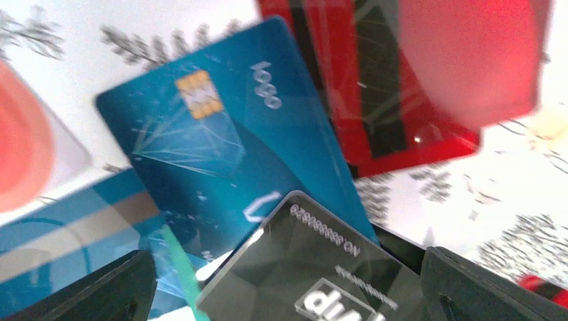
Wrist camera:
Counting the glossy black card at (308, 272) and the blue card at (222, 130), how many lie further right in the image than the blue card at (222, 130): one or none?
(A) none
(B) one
B

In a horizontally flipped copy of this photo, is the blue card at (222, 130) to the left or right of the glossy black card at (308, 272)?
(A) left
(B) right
B

